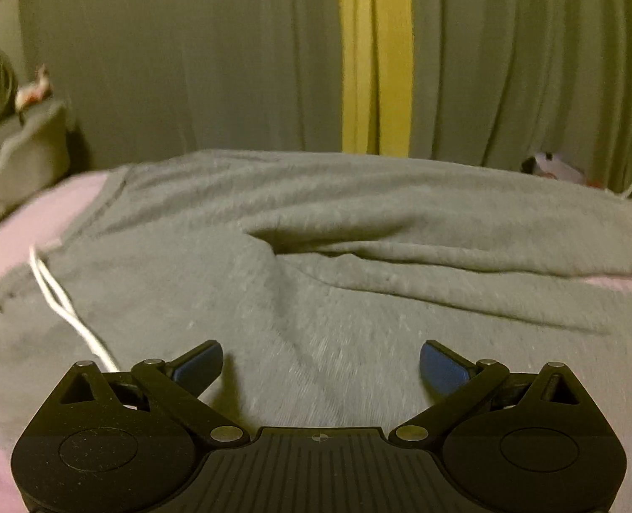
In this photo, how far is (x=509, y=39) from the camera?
2.290 ft

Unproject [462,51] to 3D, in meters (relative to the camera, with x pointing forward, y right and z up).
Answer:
(0.784, 0.468, 0.672)

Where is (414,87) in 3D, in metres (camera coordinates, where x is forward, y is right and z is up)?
(0.894, 0.319, 0.558)

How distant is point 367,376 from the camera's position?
0.149m

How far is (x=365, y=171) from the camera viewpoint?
0.303 metres

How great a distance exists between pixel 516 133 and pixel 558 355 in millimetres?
1077

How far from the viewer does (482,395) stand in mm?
73

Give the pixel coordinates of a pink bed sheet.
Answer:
[44,208]

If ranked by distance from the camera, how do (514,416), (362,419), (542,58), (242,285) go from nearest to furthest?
(514,416)
(362,419)
(242,285)
(542,58)

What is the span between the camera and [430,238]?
209 millimetres

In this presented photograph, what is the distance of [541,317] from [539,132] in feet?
3.560

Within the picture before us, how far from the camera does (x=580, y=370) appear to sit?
13.1 centimetres

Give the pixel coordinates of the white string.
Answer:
[66, 308]

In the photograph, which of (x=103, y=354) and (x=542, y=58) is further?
(x=542, y=58)

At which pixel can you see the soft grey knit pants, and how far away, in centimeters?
[359, 308], 18.5 centimeters

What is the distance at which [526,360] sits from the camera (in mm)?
142

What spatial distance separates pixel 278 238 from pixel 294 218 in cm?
1.7

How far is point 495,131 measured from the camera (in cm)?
93.0

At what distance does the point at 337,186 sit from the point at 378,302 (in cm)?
12.7

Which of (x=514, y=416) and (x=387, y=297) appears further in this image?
(x=387, y=297)
